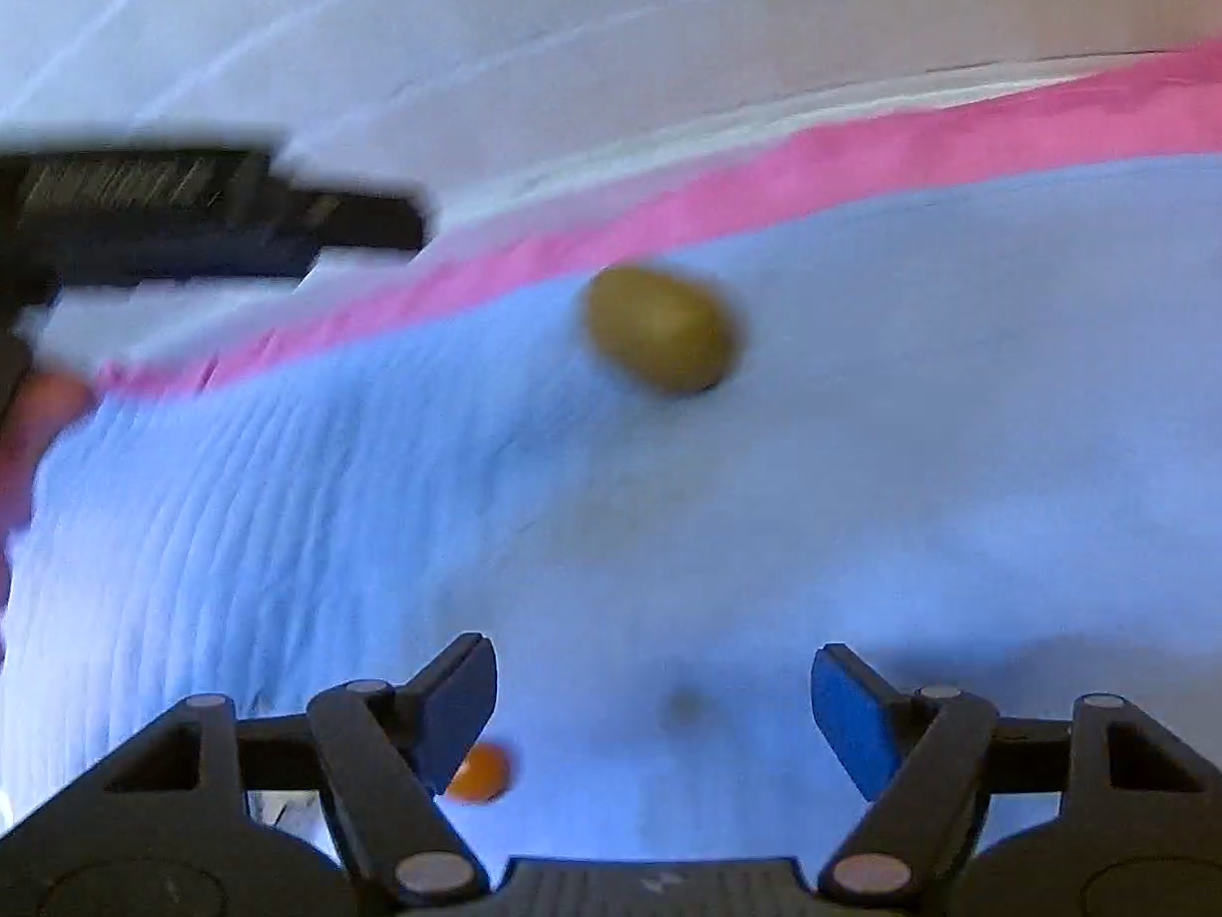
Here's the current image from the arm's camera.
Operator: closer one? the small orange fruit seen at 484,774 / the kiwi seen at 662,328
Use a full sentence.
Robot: Measured from the camera, the closer of the small orange fruit seen at 484,774 and the kiwi seen at 662,328 is the small orange fruit.
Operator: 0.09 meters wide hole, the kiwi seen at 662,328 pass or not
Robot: yes
